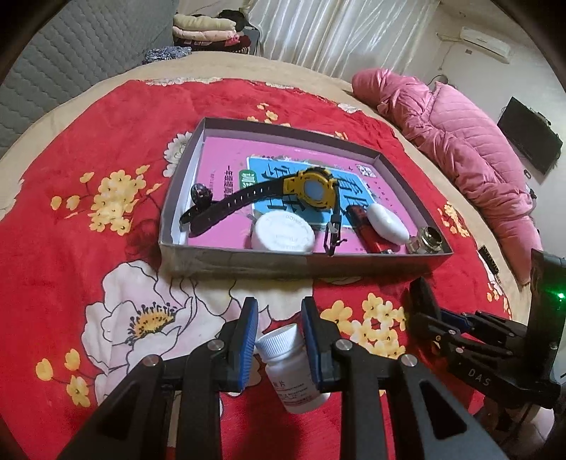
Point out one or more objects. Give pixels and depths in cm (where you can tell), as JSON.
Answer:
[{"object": "yellow-and-black wristwatch", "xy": [311, 188], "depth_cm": 20.6}, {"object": "small white plastic pill bottle", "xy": [288, 364], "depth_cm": 9.1}, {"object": "round white lid", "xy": [283, 235], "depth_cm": 16.6}, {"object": "red floral blanket", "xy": [71, 248]}, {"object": "shallow grey cardboard tray", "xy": [226, 258], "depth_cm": 13.8}]

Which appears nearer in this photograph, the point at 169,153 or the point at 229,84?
the point at 169,153

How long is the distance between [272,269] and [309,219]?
3.12 inches

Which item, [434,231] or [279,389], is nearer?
[279,389]

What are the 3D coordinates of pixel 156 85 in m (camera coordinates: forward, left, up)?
(0.363, 0.314, 0.410)

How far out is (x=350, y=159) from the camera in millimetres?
336

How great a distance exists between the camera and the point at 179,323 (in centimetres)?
12.7

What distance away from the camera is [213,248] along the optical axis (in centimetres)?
12.8

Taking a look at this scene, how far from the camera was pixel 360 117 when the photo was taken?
1.672ft

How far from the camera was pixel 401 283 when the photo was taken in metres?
0.204

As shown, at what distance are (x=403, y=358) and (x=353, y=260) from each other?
0.104 m

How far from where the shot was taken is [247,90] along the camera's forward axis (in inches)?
16.67

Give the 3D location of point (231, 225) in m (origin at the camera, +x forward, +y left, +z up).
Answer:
(0.183, 0.042, 0.019)

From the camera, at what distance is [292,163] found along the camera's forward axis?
0.274 m

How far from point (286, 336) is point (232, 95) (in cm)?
47.4

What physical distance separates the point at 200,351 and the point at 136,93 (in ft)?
1.792

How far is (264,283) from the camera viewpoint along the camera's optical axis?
0.535 ft

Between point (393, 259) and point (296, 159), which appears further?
point (296, 159)
